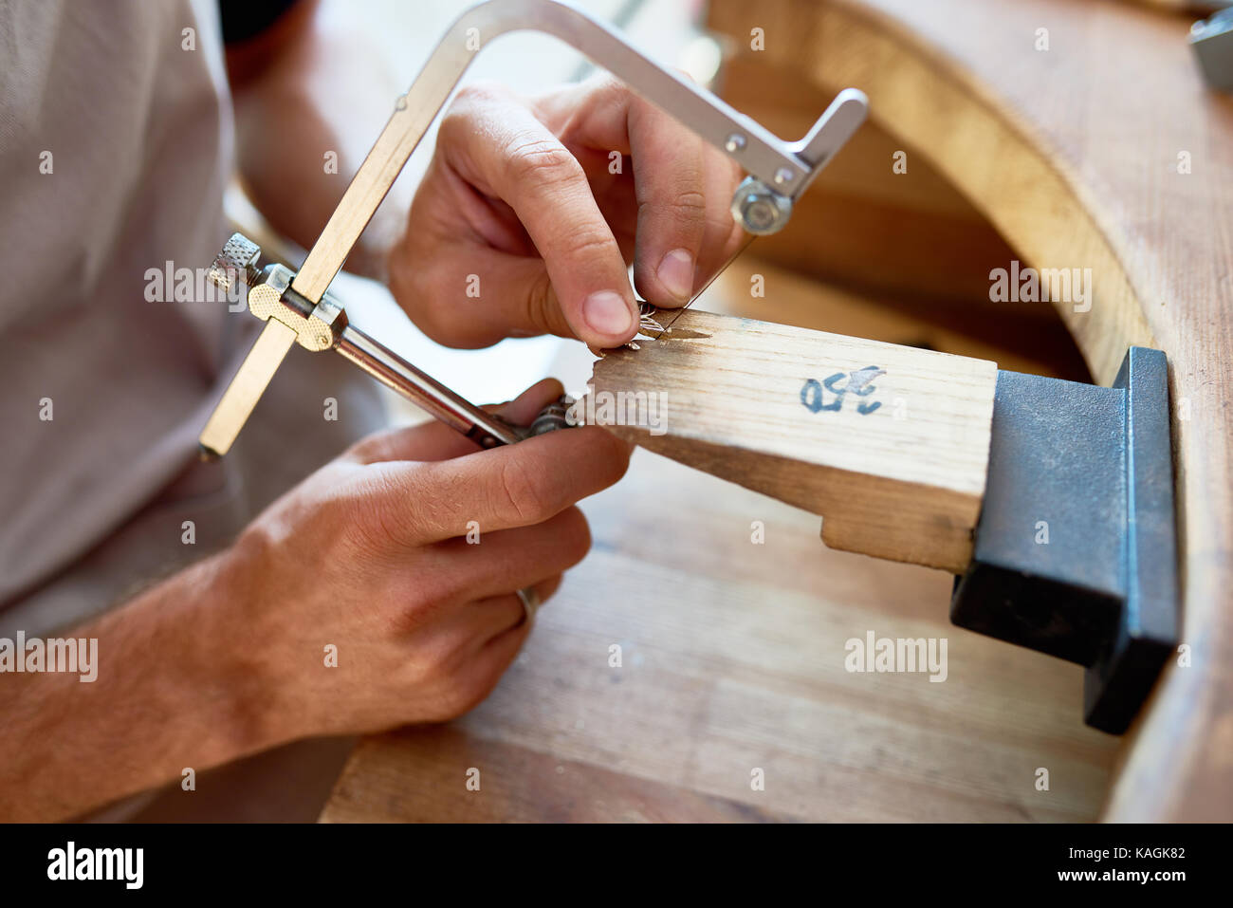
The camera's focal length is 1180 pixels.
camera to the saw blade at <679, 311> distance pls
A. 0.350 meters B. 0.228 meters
A
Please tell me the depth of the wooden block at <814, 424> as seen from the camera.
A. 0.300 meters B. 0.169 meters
A
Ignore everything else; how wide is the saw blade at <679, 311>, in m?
0.001 meters
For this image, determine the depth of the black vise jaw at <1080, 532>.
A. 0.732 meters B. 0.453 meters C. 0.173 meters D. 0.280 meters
D
